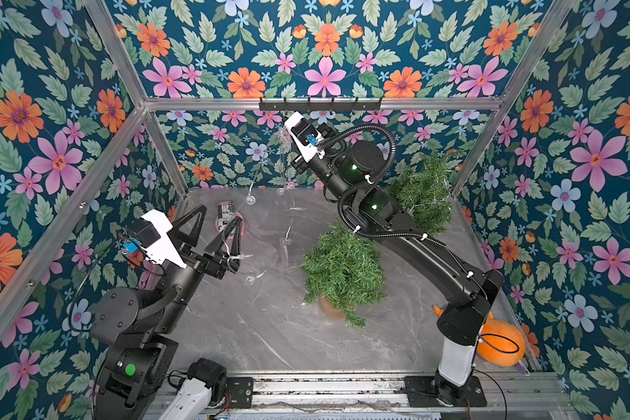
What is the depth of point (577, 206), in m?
0.721
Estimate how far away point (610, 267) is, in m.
0.646
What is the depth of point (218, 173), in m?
1.197
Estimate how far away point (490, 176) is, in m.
1.047
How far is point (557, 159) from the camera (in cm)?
77.4
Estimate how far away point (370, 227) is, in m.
0.507
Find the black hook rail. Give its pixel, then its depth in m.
(285, 107), 0.933 m
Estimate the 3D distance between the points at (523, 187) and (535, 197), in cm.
5.3
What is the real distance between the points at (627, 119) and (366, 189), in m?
0.613
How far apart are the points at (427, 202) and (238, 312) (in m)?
0.656
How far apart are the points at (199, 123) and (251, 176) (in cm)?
29.0
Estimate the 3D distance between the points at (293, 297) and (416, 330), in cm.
39.0
